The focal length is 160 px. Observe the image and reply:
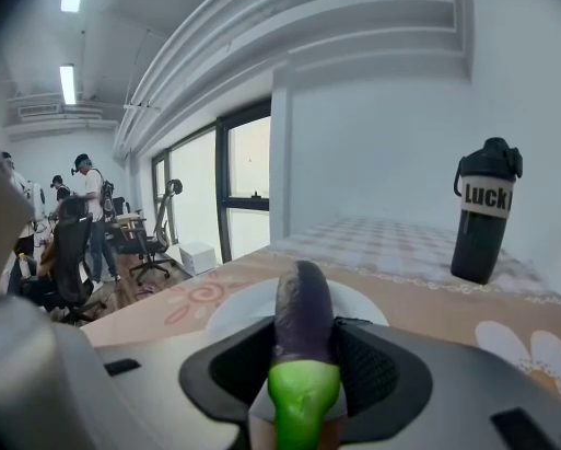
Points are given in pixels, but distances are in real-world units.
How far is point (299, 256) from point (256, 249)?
1.422 metres

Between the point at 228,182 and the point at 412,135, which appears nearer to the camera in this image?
the point at 412,135

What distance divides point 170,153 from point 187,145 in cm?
73.9

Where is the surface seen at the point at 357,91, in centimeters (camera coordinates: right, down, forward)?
(34.8, -66.4, 63.8)

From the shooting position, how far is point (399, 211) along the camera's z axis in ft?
2.100

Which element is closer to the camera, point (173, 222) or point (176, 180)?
point (176, 180)

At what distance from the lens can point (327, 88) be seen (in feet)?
2.353

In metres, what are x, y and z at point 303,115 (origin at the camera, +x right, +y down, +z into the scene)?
(0.112, -0.610, 0.830)

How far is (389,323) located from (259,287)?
14.3cm

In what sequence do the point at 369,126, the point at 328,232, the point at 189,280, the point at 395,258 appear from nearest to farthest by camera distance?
the point at 189,280 < the point at 395,258 < the point at 328,232 < the point at 369,126

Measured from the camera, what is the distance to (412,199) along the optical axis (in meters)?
0.595

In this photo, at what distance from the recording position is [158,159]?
9.726ft

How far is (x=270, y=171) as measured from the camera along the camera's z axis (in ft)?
3.243

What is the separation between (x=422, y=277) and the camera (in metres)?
0.186

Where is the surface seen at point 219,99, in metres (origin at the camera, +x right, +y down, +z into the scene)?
(-0.538, -1.052, 1.204)

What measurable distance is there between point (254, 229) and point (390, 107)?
1.440 metres

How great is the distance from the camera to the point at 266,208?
4.745ft

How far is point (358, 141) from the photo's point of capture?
2.279 feet

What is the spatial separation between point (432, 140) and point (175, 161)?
3202mm

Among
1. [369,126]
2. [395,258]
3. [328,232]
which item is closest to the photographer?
[395,258]

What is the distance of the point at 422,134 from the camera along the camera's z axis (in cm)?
51.5

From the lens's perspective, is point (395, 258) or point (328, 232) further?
point (328, 232)

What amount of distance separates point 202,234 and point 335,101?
2235mm
